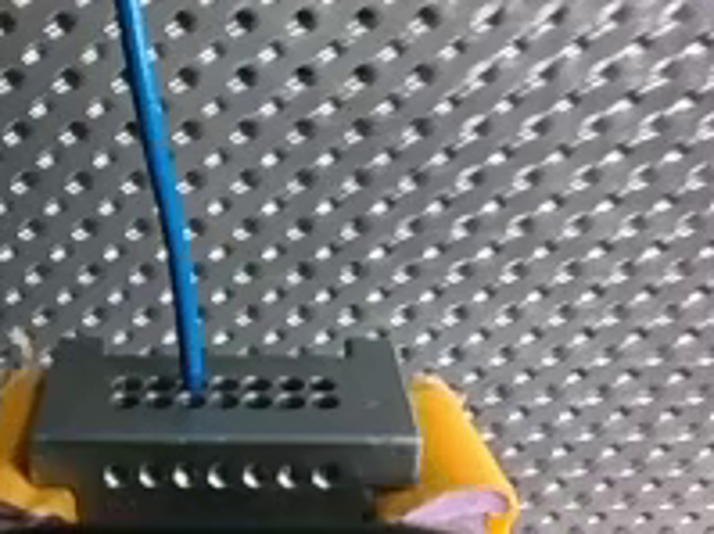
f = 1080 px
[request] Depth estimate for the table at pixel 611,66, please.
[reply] It's 0.380 metres away.
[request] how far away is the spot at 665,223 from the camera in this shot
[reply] Maybe 0.413 metres.
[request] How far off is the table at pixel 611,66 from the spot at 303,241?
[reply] Roughly 0.122 metres in a straight line.
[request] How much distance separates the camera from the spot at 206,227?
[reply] Looks like 0.399 metres.
